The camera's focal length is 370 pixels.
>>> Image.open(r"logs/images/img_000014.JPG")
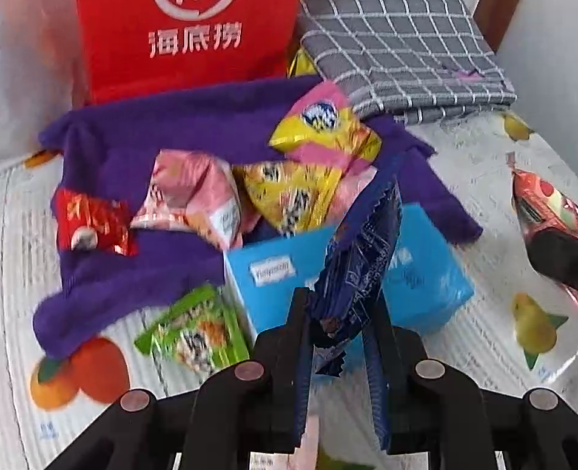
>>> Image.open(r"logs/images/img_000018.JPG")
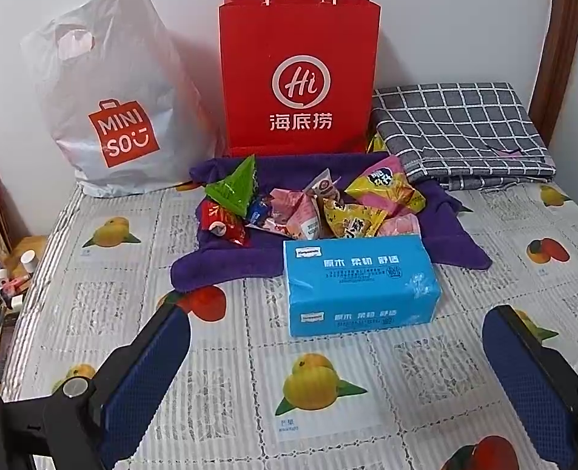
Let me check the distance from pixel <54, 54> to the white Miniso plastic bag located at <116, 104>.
11.8 cm.
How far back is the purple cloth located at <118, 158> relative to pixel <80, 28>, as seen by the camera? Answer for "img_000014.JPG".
7.1 cm.
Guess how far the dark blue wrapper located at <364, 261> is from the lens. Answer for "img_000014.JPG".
9.9 cm.
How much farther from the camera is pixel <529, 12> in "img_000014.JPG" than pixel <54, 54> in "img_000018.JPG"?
13.3 cm.
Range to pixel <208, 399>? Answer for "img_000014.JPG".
7.6 cm.
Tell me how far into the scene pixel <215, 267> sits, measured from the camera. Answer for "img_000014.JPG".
25.4 cm.
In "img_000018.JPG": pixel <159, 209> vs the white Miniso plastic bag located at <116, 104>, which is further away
Pixel <159, 209>.
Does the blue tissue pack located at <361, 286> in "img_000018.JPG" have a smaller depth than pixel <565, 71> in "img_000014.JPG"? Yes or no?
Yes.
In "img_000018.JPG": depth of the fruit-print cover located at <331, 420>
30.9 cm.
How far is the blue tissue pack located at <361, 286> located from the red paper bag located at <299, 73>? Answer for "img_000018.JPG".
31.8 cm.
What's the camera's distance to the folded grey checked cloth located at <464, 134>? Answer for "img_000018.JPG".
60.2 cm.
